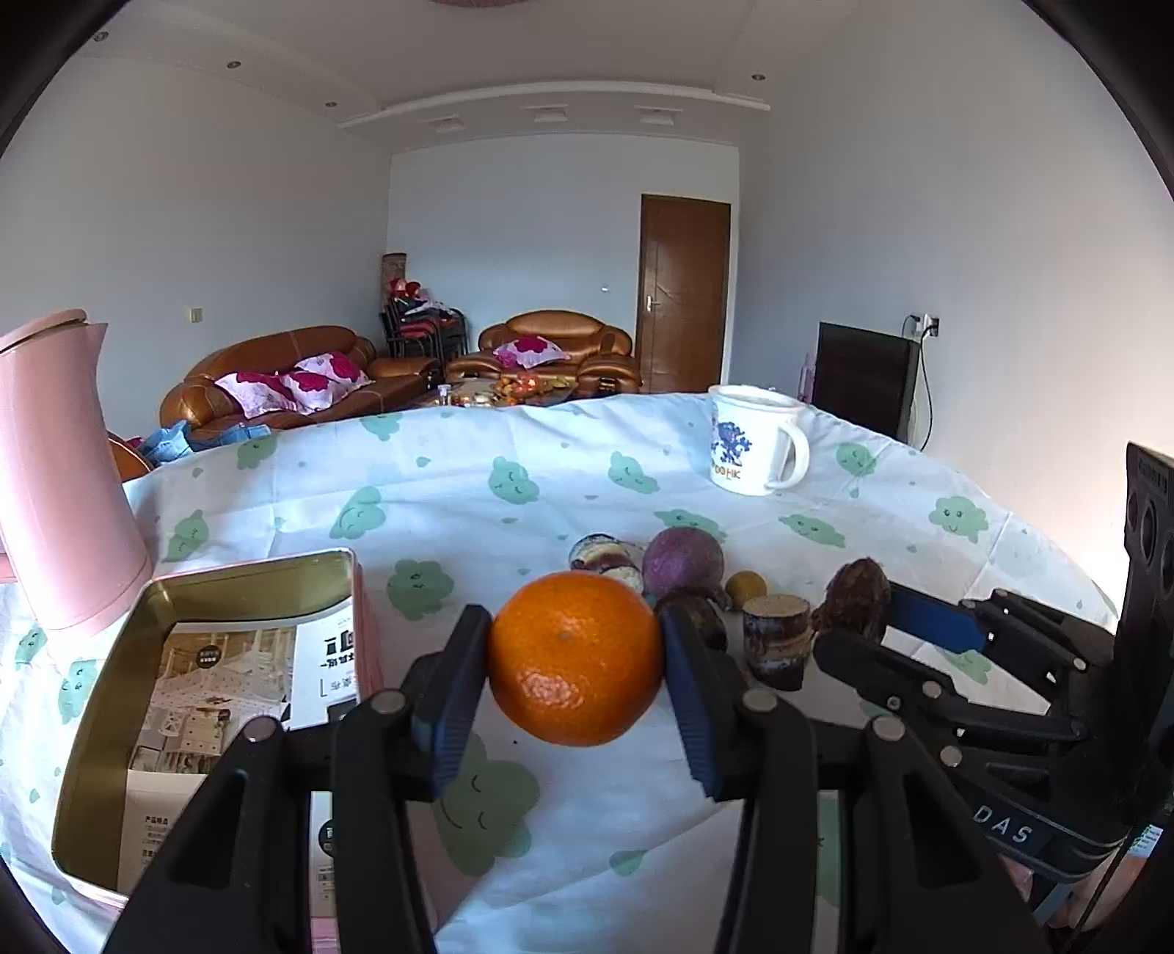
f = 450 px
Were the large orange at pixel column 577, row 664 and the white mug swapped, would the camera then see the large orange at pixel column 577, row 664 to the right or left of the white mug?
right
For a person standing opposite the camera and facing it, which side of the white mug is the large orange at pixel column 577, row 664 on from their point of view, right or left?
right
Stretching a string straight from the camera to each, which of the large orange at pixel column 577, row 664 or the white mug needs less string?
the large orange
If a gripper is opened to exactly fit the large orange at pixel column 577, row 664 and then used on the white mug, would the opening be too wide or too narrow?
too narrow
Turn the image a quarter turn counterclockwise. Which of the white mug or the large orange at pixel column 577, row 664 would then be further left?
the white mug
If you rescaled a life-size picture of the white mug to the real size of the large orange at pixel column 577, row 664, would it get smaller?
yes
